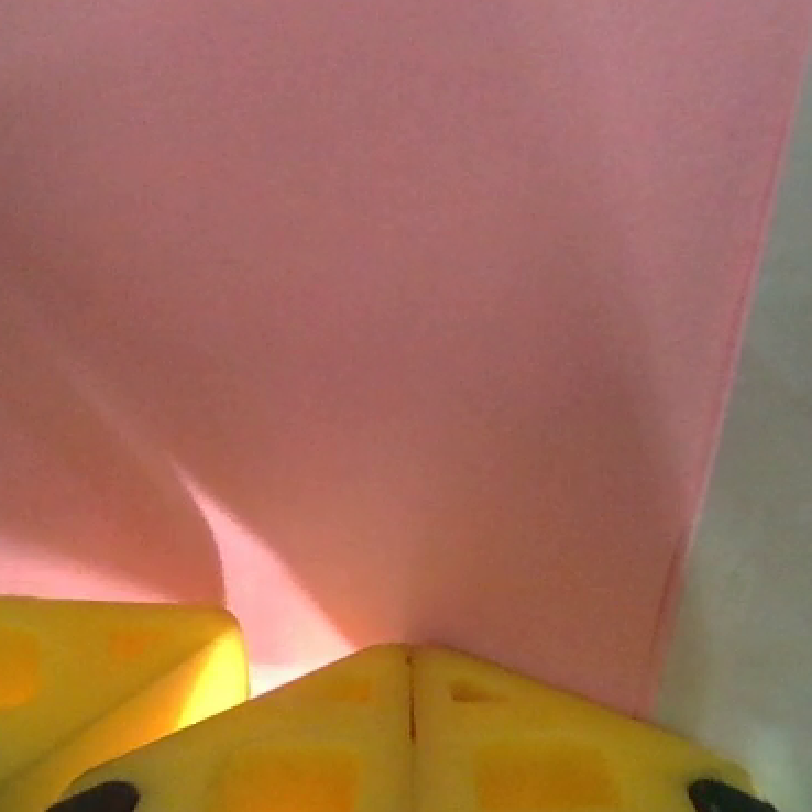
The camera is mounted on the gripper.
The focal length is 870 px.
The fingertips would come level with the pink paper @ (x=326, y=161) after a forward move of 12 millimetres.
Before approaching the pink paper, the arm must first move 8 millimetres left and 54 millimetres up.
